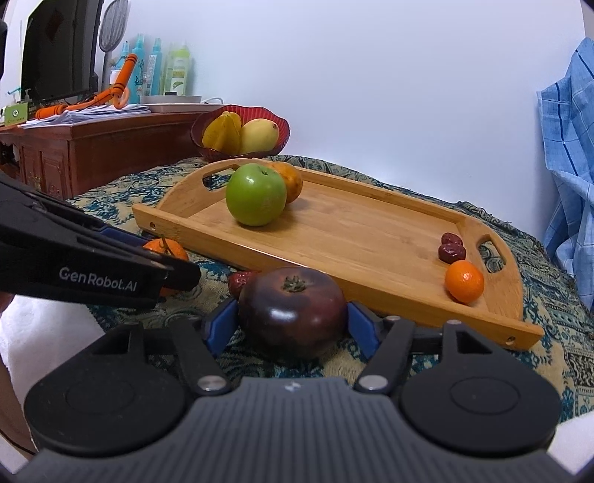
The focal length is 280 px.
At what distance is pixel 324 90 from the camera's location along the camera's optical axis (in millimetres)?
681

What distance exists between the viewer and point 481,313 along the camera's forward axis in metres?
0.162

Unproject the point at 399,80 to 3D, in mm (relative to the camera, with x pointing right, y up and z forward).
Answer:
(273, 407, 600)

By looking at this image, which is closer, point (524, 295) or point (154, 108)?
point (524, 295)

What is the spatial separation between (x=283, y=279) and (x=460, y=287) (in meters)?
0.151

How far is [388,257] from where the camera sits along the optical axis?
10.08 inches

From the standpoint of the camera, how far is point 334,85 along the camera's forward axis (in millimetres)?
666

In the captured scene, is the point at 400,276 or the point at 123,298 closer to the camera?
the point at 123,298

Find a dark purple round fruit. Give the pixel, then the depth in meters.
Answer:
(291,310), 0.126 meters

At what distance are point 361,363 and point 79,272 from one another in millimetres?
158

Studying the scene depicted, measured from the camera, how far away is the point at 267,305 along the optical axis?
0.419 feet

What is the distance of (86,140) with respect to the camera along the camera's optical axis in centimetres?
36.8

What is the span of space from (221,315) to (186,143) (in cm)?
61.7

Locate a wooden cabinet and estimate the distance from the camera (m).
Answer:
(111, 149), 0.431 m

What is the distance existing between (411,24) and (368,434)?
2.695 ft

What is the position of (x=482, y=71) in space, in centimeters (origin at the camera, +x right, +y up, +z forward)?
(49.1, 43.2, 49.7)

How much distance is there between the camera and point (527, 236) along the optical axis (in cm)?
43.4

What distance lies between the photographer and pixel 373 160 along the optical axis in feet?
2.320

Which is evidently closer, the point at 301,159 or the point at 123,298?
the point at 123,298
